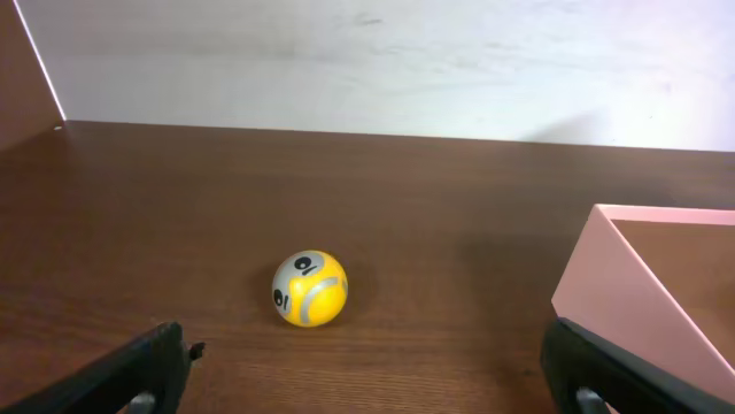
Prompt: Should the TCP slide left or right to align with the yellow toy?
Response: Left

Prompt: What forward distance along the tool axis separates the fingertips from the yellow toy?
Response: 0.151 meters

